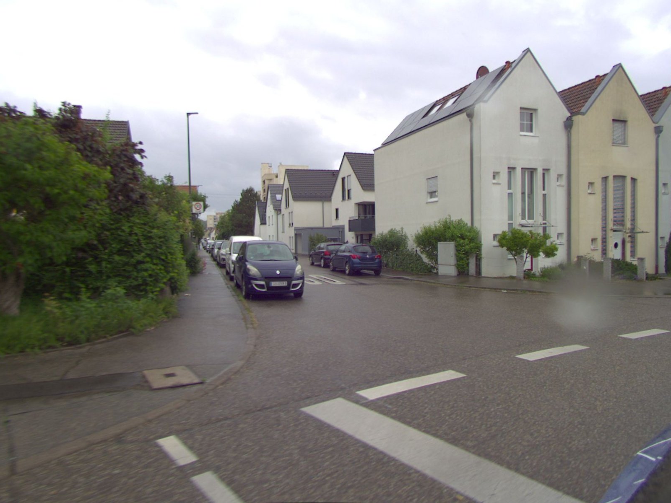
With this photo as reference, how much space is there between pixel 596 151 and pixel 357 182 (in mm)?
20550

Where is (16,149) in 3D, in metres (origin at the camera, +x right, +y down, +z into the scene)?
(-4.34, -1.34, 5.45)

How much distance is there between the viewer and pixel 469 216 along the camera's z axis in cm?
1961

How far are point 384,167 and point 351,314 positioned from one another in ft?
61.6

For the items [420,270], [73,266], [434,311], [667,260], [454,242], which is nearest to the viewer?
[73,266]

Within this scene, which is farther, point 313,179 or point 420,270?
point 313,179

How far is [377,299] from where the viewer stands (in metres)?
11.8

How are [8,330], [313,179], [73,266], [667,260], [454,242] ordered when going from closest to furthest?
[8,330], [73,266], [454,242], [667,260], [313,179]

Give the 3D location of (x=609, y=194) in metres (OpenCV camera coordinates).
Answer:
(13.41, -2.68, 21.03)

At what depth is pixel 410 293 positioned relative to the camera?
43.5 ft

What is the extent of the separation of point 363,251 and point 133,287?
501 inches

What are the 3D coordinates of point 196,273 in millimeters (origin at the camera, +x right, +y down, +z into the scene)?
(-6073, 930, 17954)

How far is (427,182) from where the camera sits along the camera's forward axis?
2257cm

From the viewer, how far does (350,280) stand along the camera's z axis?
56.3 ft

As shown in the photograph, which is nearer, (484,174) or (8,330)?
(8,330)

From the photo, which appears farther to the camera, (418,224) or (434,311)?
(418,224)

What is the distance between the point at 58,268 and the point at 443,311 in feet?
26.9

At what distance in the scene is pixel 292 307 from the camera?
33.6 ft

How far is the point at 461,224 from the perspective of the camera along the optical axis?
18.7 metres

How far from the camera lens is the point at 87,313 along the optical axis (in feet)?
21.9

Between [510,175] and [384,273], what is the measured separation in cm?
711

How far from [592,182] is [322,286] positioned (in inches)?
581

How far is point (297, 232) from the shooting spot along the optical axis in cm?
4582
